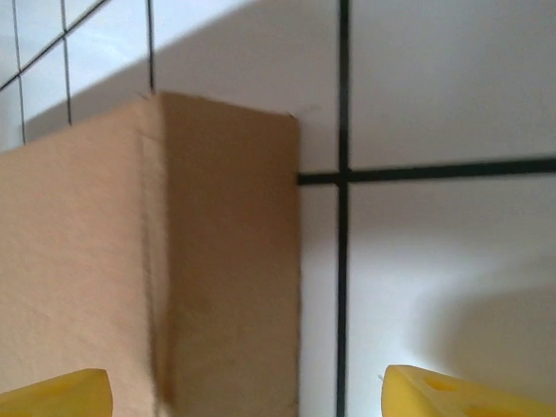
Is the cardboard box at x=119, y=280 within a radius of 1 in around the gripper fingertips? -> No.
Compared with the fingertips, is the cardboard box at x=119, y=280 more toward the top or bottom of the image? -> Top.
